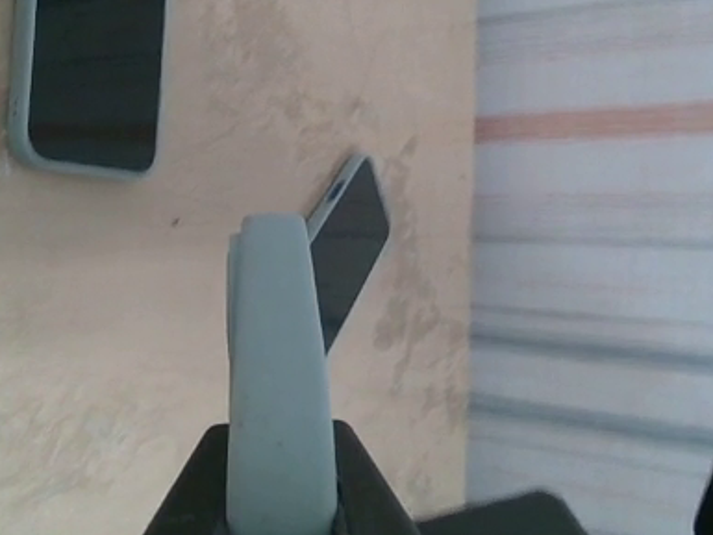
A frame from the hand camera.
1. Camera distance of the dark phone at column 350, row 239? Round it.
48 cm
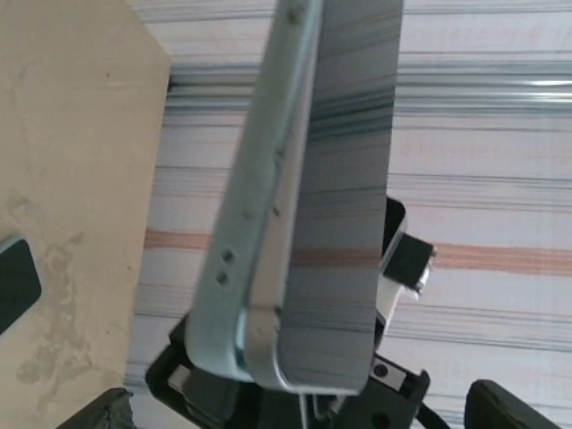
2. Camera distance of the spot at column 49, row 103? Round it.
54 cm
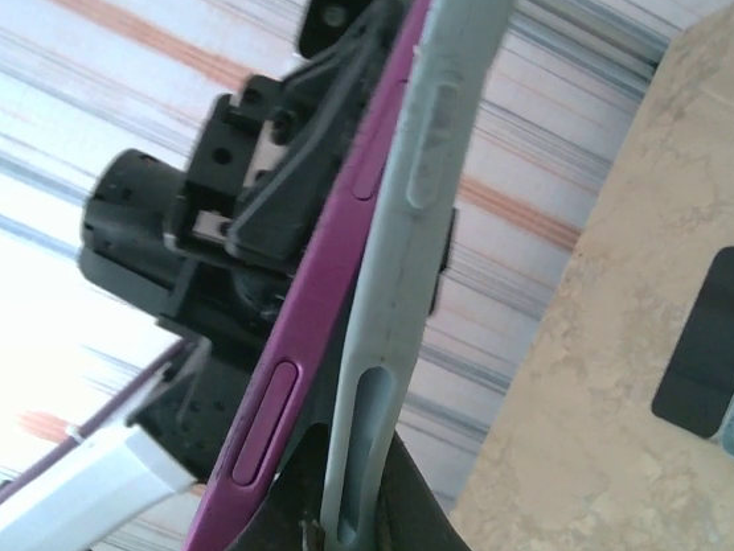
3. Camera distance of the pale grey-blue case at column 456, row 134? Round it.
6 cm
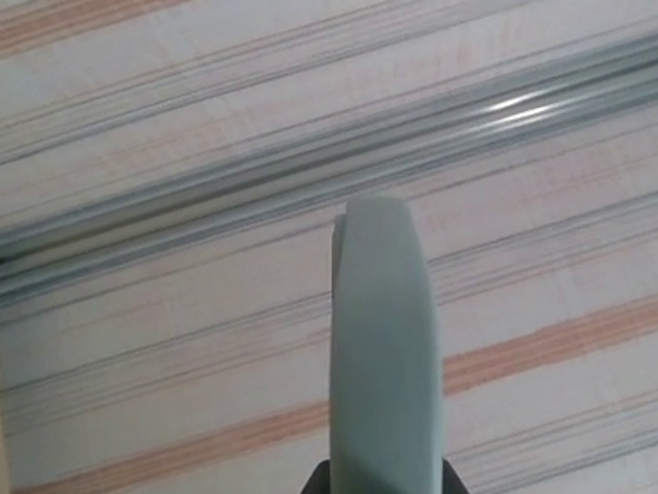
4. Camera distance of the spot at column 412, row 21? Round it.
56 cm
